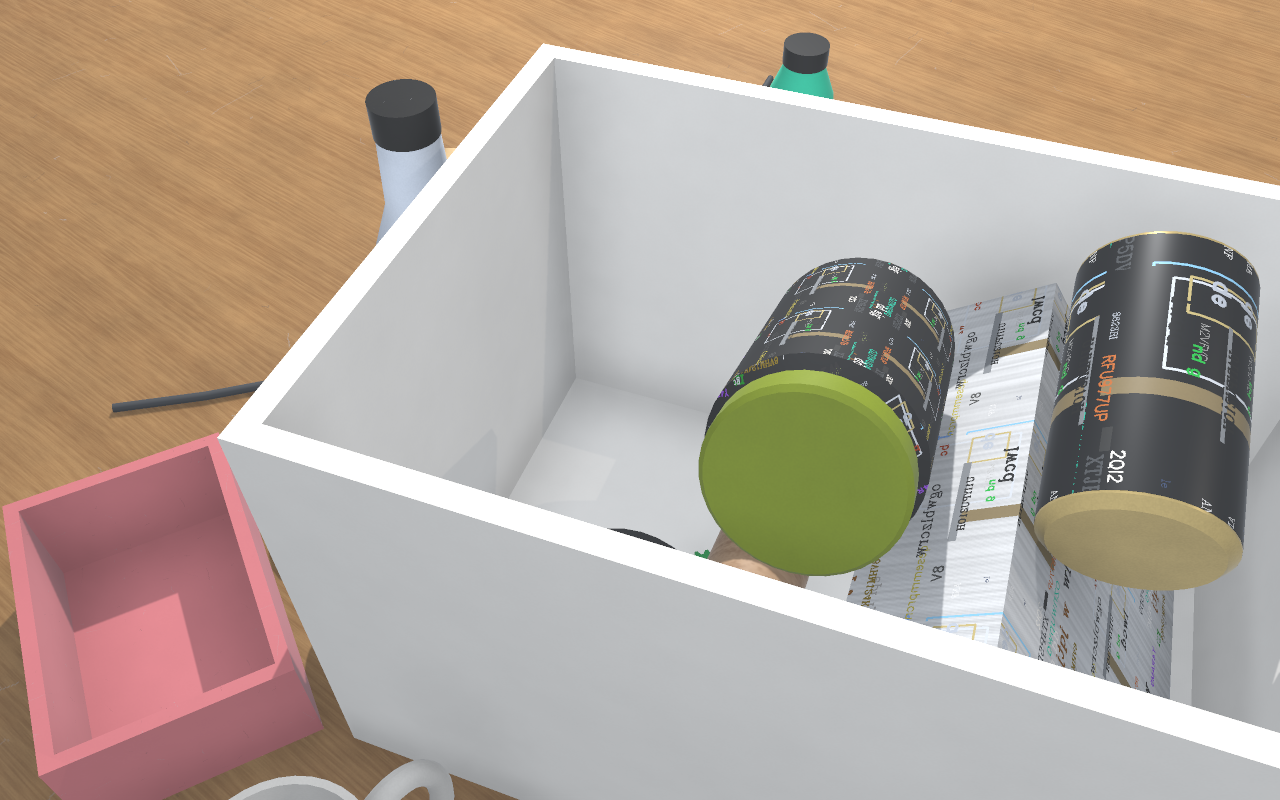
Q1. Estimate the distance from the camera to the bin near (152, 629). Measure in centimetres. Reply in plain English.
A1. It's 54.4 centimetres away.

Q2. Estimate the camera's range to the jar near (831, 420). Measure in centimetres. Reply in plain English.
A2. Depth: 33.3 centimetres.

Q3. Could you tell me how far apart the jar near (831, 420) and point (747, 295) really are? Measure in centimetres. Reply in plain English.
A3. Roughly 23.8 centimetres in a straight line.

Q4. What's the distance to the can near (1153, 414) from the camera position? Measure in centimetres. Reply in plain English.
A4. The camera is 36.1 centimetres from the can near (1153, 414).

